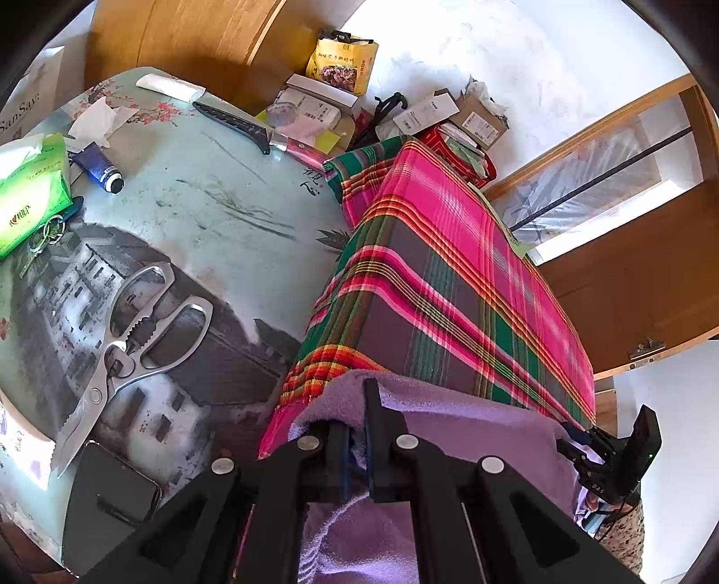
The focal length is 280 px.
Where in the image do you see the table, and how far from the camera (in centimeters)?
(234, 211), 26.5 centimeters

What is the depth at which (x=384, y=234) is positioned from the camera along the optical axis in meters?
0.189

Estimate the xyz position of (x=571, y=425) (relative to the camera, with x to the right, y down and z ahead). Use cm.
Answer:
(30.9, 15.8, 28.5)

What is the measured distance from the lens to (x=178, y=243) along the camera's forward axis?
0.221m

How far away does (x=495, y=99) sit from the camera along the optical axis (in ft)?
2.364

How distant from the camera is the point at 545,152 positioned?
0.819 meters

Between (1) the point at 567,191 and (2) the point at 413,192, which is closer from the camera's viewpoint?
(2) the point at 413,192

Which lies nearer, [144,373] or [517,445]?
[144,373]

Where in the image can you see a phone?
[108,490]

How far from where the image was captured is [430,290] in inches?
7.77

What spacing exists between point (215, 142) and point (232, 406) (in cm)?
32.1

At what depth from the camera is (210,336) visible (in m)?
0.217

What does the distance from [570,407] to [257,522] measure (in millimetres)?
497

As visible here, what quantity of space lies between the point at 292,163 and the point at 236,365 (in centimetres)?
27.5

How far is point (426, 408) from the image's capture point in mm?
144

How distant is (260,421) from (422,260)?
0.624 feet

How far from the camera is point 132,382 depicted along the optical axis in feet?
0.542

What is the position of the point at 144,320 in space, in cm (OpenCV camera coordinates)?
(-18.2, 0.5, 18.5)

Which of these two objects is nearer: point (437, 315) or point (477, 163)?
point (437, 315)
